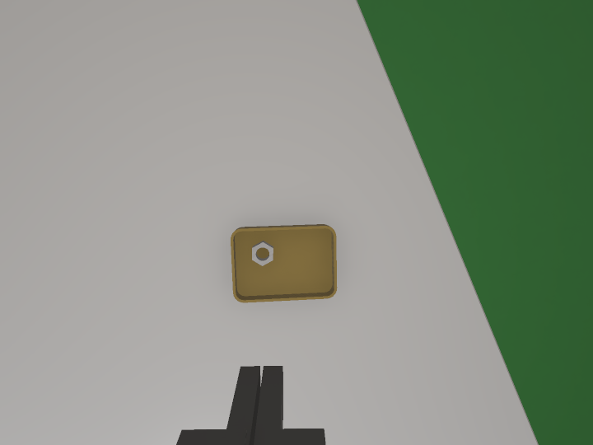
Let me know the depth of the spot at pixel <185, 302>. Use cm.
Answer:
Approx. 32.1 cm
Tell me the distance from the camera to the spot at pixel <313, 363>. Use cm.
Answer:
Approx. 33.5 cm
Is it more than 57 cm from the camera to the nut @ <259, 259>? Answer yes or no.
Answer:
No
What's the distance from my viewpoint to the tray @ <290, 265>? Use cm.
Answer:
Approx. 32.1 cm
camera to the spot at pixel <482, 165> distance pls
Use cm.
Answer:
Approx. 120.0 cm
